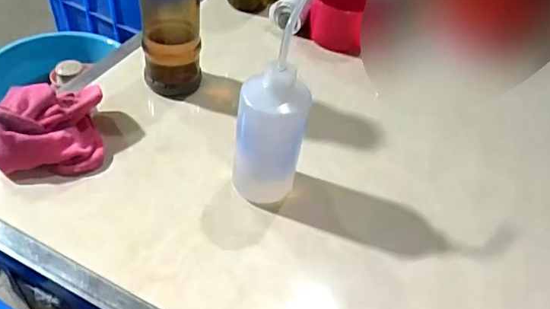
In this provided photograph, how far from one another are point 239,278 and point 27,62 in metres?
0.945

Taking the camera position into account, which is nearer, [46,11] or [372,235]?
[372,235]

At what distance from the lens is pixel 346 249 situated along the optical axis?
19.26 inches

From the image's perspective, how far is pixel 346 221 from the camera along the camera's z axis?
1.689ft

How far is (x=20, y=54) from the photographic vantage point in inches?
43.21

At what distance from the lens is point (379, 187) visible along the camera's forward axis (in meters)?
0.580

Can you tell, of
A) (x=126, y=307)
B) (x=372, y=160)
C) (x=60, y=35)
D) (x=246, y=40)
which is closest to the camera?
(x=126, y=307)

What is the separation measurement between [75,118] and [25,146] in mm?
66

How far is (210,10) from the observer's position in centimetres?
79.1

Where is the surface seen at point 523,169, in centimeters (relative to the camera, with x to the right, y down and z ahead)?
(33.8, 2.0, 63.0)

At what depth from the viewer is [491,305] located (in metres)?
0.463

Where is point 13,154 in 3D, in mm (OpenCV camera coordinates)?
(-283, 0, 480)

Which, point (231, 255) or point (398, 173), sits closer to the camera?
point (231, 255)

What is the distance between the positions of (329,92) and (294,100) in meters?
0.264

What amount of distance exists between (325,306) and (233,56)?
0.416m

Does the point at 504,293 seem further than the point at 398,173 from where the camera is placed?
No

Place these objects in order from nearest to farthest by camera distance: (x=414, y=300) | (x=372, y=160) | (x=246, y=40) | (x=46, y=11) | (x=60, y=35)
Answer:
(x=414, y=300) → (x=372, y=160) → (x=246, y=40) → (x=60, y=35) → (x=46, y=11)

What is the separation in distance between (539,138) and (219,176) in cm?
45.5

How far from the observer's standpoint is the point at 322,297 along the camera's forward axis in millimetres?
443

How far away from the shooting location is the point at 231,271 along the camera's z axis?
44.8cm

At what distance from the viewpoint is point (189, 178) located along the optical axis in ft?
1.719

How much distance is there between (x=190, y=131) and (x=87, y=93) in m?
0.134

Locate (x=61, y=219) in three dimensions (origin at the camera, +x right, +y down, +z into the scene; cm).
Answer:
(-22.4, 6.8, 46.9)
